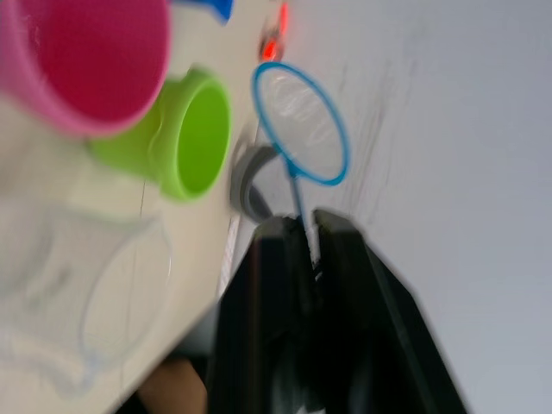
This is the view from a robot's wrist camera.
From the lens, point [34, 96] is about 149 mm away.
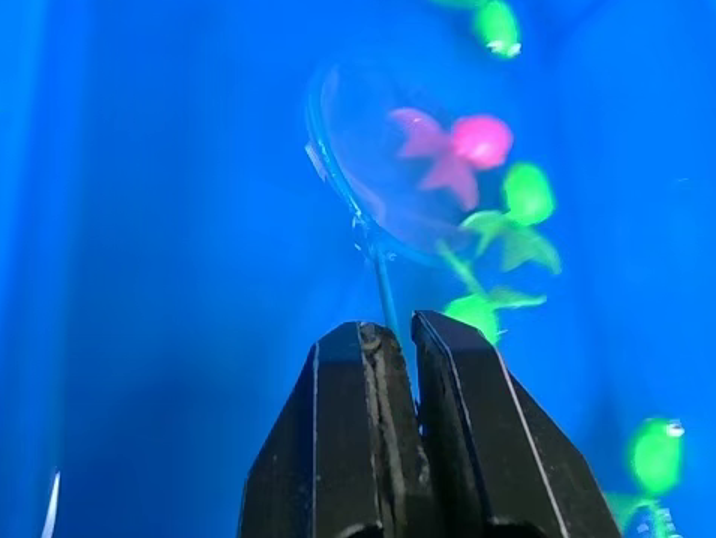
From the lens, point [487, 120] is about 195 mm away.
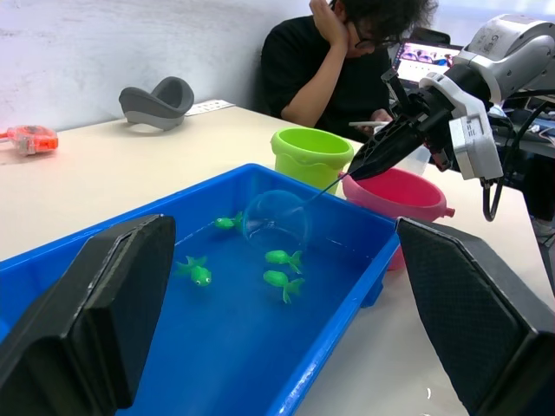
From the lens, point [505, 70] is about 293 mm away.
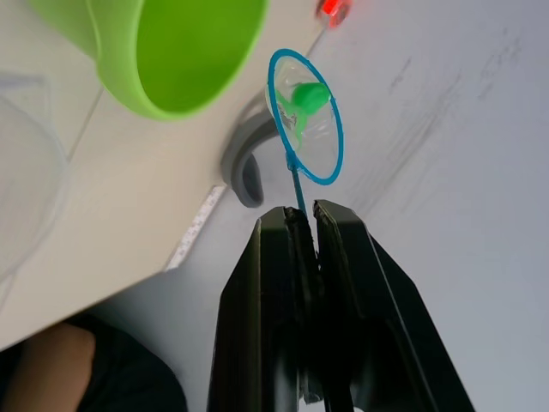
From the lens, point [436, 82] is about 567 mm away.
